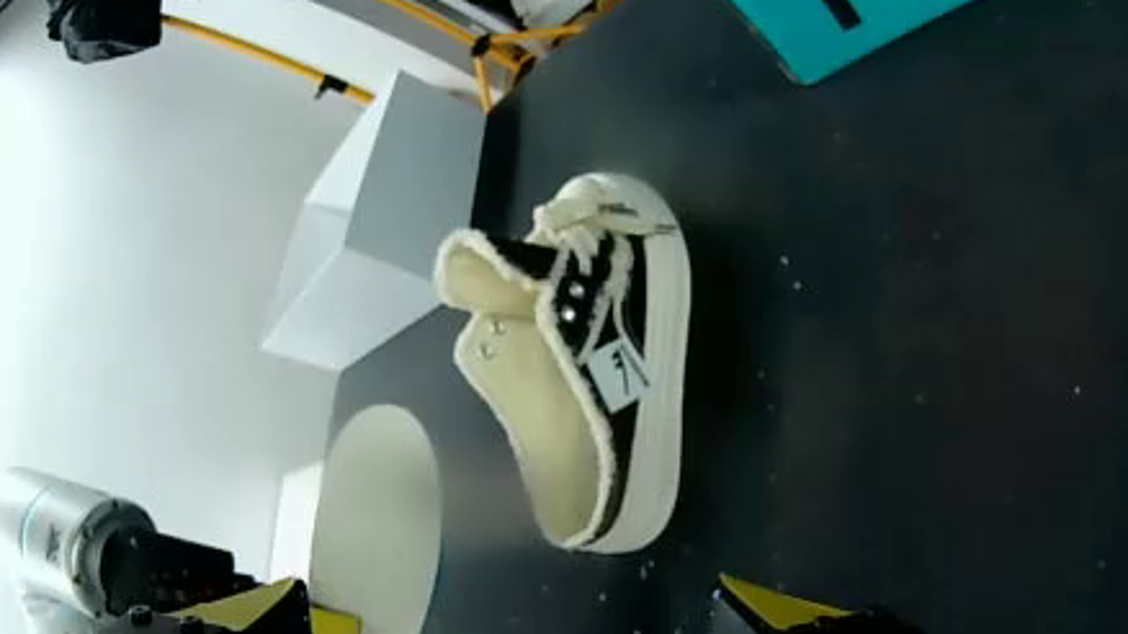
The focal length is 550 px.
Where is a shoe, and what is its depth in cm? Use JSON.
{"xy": [570, 346], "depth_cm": 27.2}
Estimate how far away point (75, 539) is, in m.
0.27
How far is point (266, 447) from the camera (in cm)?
156.6
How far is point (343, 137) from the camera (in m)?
1.89
